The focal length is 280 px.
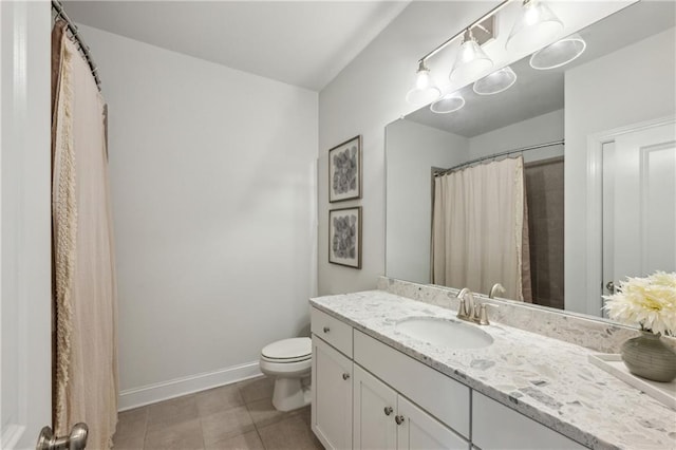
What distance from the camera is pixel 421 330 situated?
1.34m

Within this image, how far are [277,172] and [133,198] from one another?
1087mm

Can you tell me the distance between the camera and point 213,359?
2270mm

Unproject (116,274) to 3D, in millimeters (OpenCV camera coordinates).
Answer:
(-1521, 338, 1944)

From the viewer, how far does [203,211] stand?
2.24 m

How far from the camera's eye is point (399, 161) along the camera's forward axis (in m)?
1.82

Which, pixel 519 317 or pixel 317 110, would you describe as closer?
pixel 519 317

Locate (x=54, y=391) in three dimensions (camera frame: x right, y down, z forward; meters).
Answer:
(-0.88, 0.52, 0.88)

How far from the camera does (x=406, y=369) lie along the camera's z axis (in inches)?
38.8

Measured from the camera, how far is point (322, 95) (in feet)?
8.83

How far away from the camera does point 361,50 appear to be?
6.96ft

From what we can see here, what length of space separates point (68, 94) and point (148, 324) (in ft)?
5.35

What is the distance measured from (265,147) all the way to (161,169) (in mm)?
828

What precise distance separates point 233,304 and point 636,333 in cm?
234

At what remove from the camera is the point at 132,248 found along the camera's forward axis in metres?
2.01

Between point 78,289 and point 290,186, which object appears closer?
point 78,289

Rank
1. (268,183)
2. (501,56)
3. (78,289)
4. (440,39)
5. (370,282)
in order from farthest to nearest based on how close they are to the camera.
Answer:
1. (268,183)
2. (370,282)
3. (440,39)
4. (501,56)
5. (78,289)

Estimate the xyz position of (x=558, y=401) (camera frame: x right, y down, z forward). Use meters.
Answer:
(0.51, 0.41, 0.66)

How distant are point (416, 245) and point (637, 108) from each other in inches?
42.1

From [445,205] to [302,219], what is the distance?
4.70ft

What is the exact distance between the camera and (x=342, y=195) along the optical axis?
2305 millimetres

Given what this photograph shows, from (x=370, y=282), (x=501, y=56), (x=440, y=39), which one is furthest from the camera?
(x=370, y=282)

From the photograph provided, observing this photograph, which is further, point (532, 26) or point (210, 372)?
point (210, 372)
